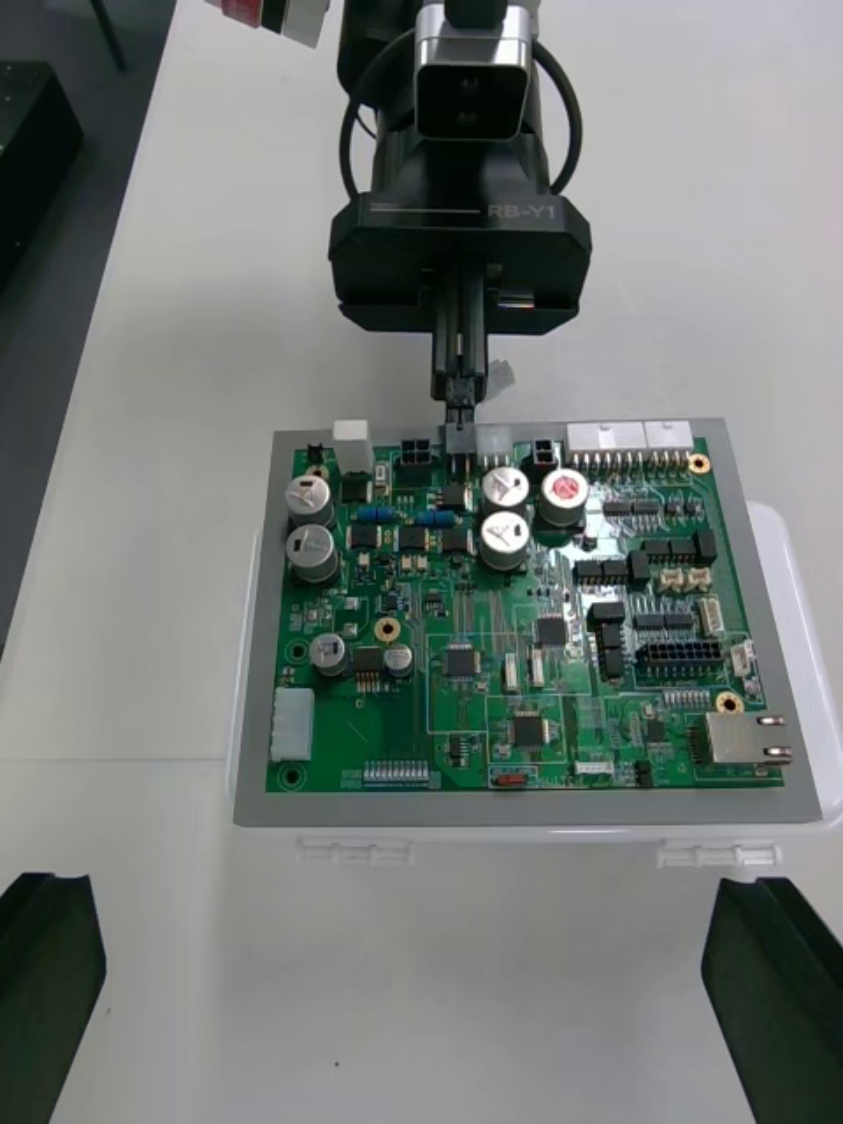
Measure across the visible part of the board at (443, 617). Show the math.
Actual span: about 17.0 cm
Edges: (280, 621), (743, 612)
Span in the image = sqrt((743 - 280)^2 + (621 - 612)^2) = 463 px
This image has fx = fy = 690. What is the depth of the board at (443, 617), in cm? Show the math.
Depth = focal length * actual span / span in the image = 690 * 17.0 / 463 = 25.3 cm
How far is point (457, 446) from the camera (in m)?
0.275
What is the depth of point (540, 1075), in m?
0.322
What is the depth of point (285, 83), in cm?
68.3
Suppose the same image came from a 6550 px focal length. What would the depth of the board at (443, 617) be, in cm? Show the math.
Depth = focal length * actual span / span in the image = 6550 * 17.0 / 463 = 240.5 cm
